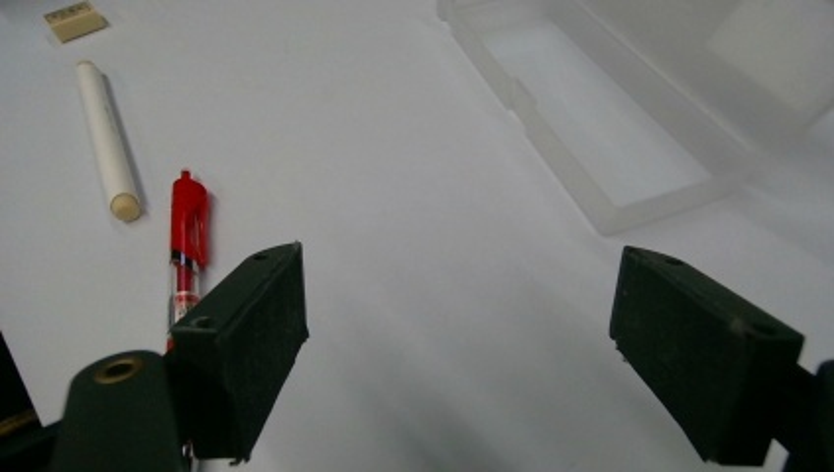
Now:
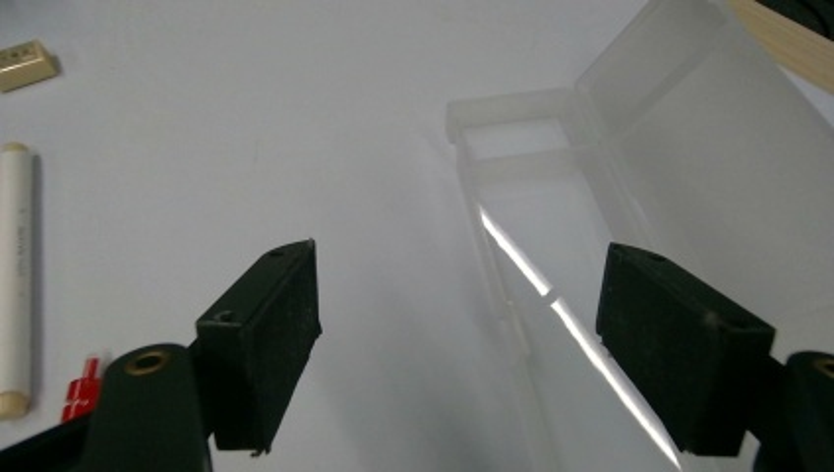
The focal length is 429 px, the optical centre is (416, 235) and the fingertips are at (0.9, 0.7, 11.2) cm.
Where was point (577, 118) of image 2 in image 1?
out of view
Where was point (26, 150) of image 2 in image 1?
[94, 65]
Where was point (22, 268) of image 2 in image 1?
[113, 129]
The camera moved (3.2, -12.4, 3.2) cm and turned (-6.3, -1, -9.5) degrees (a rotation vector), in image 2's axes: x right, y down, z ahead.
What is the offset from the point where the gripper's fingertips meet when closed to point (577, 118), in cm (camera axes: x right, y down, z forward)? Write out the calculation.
Match in image 1: out of view, so can't triangulate
Depth by eye: about 25.2 cm
Right of the camera = (x - centre x) * depth / focal length = (577 - 416) * 25.2 / 429 = 9.5 cm
Down from the camera = (y - centre y) * depth / focal length = (118 - 235) * 25.2 / 429 = -6.9 cm
From the fingertips = (right, down, depth) - fingertips = (9.5, -6.9, 25.2) - (0.9, 0.7, 11.2) = (8.6, -7.6, 14.0) cm
Between the fingers? no
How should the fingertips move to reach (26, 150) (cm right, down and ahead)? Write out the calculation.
Match in image 1: (94, 65)
Lens distortion: small
Corrected for the turn = (94, 65) rotated by (6.3, 1, 9.5) degrees = (125, -43)
Parallax in y = -43 - 150 = -193 px
Pixels from centre = -43 - 235 = -278 px
Depth = (focal length * move down - pixels from centre * move ahead) / parallax = (429 * (-12.4) - (-278) * 3.2) / (-193) = (-5319.6 - (-889.6)) / (-193) = -4430 / (-193) = 23.0 cm
Right of the camera: about -21.1 cm
Down from the camera: about -4.6 cm
From the fingertips = (right, down, depth) - fingertips = (-21.1, -4.6, 23.0) - (0.9, 0.7, 11.2) = (-22.0, -5.3, 11.8) cm
Between the fingers? no
